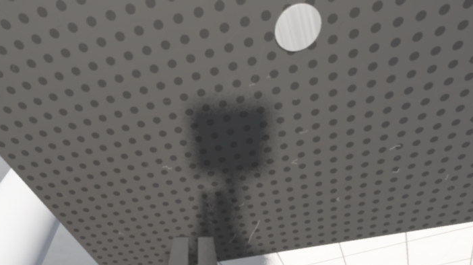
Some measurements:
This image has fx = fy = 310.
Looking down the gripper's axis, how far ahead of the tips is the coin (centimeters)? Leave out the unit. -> 9.5
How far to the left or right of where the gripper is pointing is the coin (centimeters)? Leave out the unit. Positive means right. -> +5.1
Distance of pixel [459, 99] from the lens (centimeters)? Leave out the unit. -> 18.0
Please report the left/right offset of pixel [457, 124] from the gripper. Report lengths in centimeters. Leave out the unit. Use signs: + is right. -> +16.3
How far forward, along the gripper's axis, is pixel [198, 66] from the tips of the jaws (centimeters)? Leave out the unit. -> 9.6
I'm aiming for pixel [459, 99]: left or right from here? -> right
